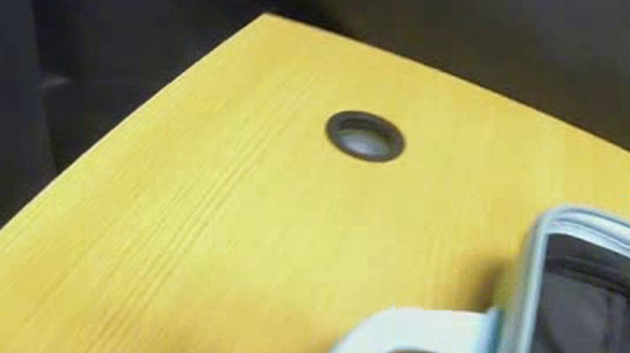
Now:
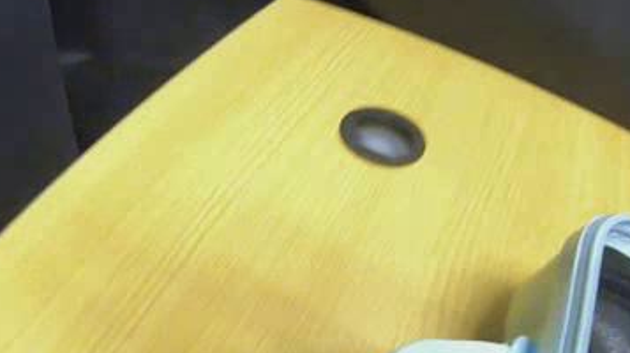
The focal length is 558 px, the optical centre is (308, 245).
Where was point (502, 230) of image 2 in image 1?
[482, 216]
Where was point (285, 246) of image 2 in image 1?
[283, 231]
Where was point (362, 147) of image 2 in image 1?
[345, 146]
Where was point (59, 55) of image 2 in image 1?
[40, 78]
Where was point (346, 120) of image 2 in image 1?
[330, 123]
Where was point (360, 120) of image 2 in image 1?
[342, 123]
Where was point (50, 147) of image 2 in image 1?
[28, 170]
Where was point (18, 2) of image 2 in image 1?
[4, 22]
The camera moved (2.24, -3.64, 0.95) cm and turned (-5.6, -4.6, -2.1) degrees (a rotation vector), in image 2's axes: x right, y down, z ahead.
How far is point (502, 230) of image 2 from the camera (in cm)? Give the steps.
Same point in image 1: (482, 216)
Lens distortion: too large to triangulate
Depth ~ 30.1 cm
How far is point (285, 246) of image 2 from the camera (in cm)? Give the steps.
Same point in image 1: (283, 231)
Lens distortion: small
Corrected for the turn = (283, 231) rotated by (5.6, 4.6, 2.1) degrees = (329, 176)
Parallax in y = 176 - 246 = -70 px
Pixels from centre = 176 - 245 = -69 px
Depth = (focal length * move down - pixels from centre * move ahead) / parallax = (558 * (-3.64) - (-69) * 0.95) / (-70) = (-2031.12 - (-65.55)) / (-70) = -1965.57 / (-70) = 28.1 cm
